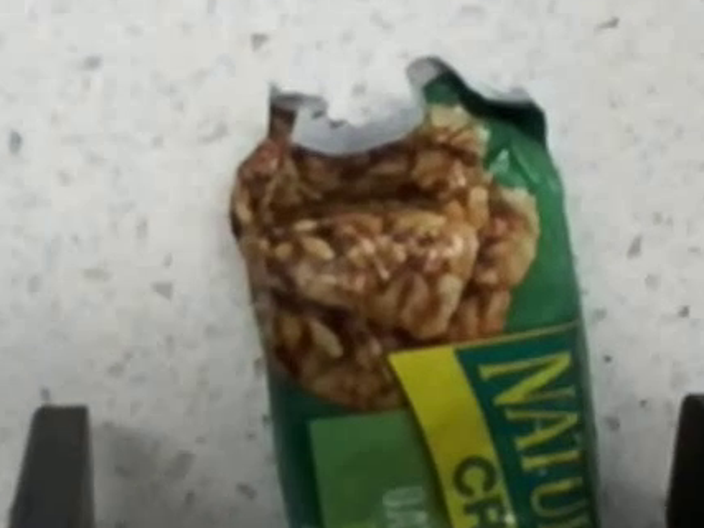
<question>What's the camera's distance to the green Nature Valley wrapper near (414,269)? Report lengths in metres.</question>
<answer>0.149</answer>
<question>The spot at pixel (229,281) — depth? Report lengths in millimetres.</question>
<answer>170</answer>
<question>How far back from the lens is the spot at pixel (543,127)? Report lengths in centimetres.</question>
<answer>16.3</answer>
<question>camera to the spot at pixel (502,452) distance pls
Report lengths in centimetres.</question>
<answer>15.3</answer>
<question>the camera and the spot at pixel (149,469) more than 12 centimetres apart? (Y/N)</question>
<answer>Y</answer>
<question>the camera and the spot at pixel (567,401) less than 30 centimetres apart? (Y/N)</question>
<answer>Y</answer>
